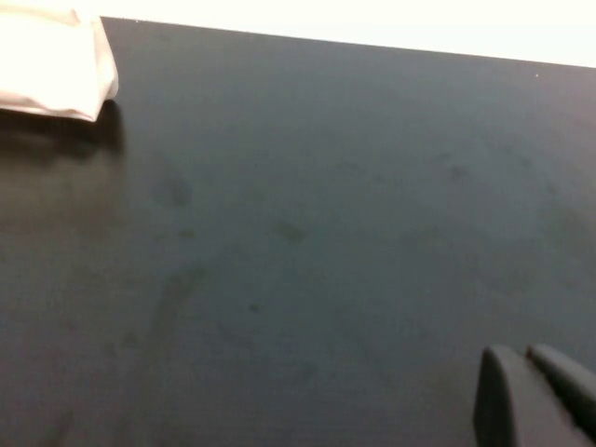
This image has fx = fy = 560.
(1) Along the viewing direction, how far away is point (20,144)?
Solution: 38.3cm.
(2) Along the viewing direction, how far away is point (336,408)?
Solution: 26.2cm.
(3) Along the viewing direction, how far away is point (508,294)?
Solution: 33.0cm.
